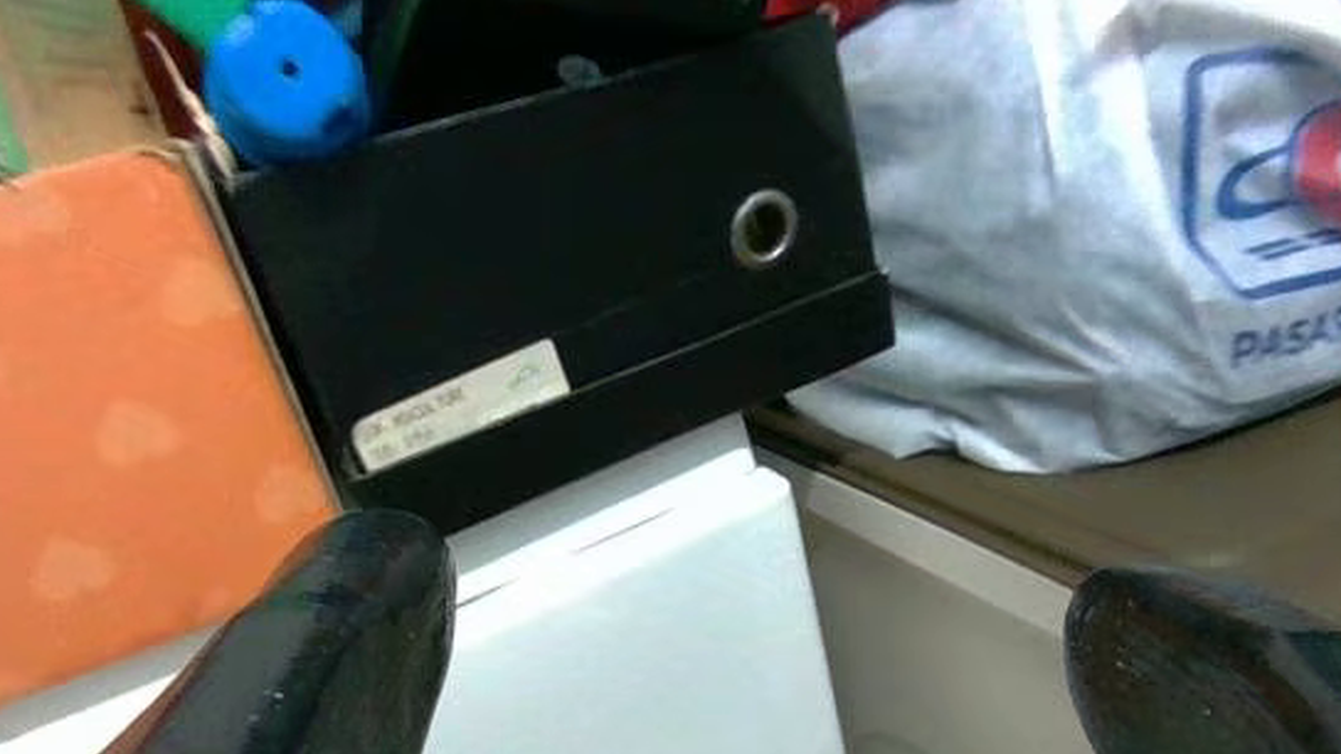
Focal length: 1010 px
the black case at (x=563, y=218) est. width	4.6 inches.
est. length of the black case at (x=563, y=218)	7.8 inches.
